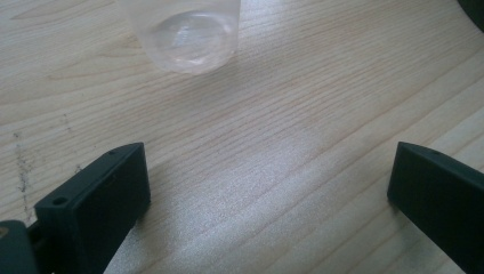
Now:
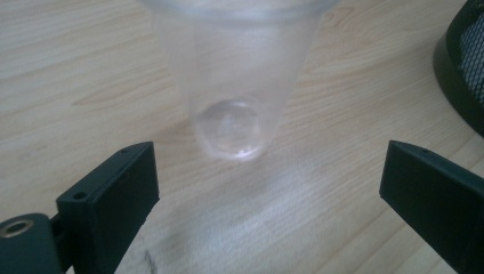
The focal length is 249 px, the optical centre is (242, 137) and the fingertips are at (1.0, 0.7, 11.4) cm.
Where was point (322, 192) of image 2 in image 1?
[288, 105]
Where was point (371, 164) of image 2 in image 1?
[352, 77]
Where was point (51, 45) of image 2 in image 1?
out of view
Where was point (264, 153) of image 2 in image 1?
[224, 65]
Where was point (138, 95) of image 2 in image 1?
[86, 8]
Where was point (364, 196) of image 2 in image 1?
[339, 110]
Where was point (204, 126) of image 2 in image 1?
[158, 38]
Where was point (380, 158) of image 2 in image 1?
[364, 69]
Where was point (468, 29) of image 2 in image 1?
out of view
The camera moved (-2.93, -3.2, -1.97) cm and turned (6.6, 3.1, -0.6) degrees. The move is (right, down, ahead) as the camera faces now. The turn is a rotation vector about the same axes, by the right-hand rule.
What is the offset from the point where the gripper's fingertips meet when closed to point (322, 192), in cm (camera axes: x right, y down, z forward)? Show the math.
Same point in image 1: (288, 105)
Lens distortion: small
With the camera's turn undone = (288, 105) rotated by (-6.6, -3.1, 0.6) degrees = (274, 134)
Parallax in y = 134 − 192 = -58 px
Pixels from centre = 134 − 137 = -3 px
Depth = (focal length × move down − pixels from centre × move ahead) / parallax = (249 × (-3.2) − (-3) × (-1.97)) / (-58) = (-796.8 − 5.91) / (-58) = -802.71 / (-58) = 13.8 cm
Right of the camera = (x − centre x) × depth / focal length = (322 − 242) × 13.8 / 249 = 4.4 cm
Down from the camera = (y − centre y) × depth / focal length = (192 − 137) × 13.8 / 249 = 3.0 cm
Offset = (right, down, depth) − fingertips = (4.4, 3.0, 13.8) − (1.0, 0.7, 11.4) = (3.4, 2.3, 2.4) cm
Between the fingers? no
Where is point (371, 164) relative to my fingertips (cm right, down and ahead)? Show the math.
Same point in image 1: (352, 77)
Lens distortion: small
With the camera's turn undone = (352, 77) rotated by (-6.6, -3.1, 0.6) degrees = (335, 109)
Parallax in y = 109 − 164 = -55 px
Pixels from centre = 109 − 137 = -28 px
Depth = (focal length × move down − pixels from centre × move ahead) / parallax = (249 × (-3.2) − (-28) × (-1.97)) / (-55) = (-796.8 − 55.16) / (-55) = -851.96 / (-55) = 15.5 cm
Right of the camera = (x − centre x) × depth / focal length = (371 − 242) × 15.5 / 249 = 8.0 cm
Down from the camera = (y − centre y) × depth / focal length = (164 − 137) × 15.5 / 249 = 1.7 cm
Offset = (right, down, depth) − fingertips = (8.0, 1.7, 15.5) − (1.0, 0.7, 11.4) = (7.0, 1.0, 4.1) cm
Between the fingers? no
